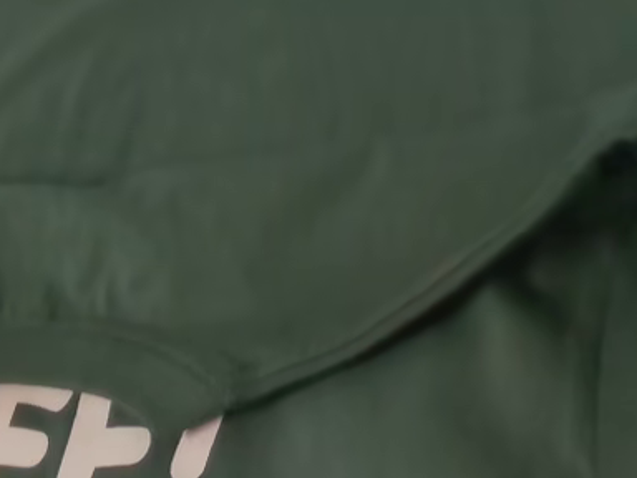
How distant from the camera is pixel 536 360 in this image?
0.28 meters

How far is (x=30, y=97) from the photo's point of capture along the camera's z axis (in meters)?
0.44

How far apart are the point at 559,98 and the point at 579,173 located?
49 millimetres

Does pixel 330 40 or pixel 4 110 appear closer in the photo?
pixel 330 40

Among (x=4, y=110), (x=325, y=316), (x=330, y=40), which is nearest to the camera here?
(x=325, y=316)

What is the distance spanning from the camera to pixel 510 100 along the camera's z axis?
325 mm

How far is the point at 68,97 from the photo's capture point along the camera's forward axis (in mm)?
430

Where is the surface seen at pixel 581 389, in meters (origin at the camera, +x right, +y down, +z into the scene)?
(0.070, 0.040, 0.266)

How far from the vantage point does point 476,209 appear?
30.9 cm

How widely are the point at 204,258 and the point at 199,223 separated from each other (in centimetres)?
1.6

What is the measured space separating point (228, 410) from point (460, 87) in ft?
0.43

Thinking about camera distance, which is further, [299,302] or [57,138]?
[57,138]

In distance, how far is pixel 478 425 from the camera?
0.896ft

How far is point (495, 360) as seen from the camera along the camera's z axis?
11.04 inches

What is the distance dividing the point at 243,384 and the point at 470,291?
7.7 centimetres

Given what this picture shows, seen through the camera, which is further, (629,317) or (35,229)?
(35,229)

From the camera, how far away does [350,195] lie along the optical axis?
0.34 meters

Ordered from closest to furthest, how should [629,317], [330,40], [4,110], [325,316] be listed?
1. [629,317]
2. [325,316]
3. [330,40]
4. [4,110]

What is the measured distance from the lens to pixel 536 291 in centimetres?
28.5

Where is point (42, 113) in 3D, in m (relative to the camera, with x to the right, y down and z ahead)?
(-0.117, -0.053, 0.432)

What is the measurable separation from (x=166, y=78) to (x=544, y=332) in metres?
0.20

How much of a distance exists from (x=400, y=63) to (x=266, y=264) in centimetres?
8.7

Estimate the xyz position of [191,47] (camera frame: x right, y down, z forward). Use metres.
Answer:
(-0.052, -0.078, 0.411)
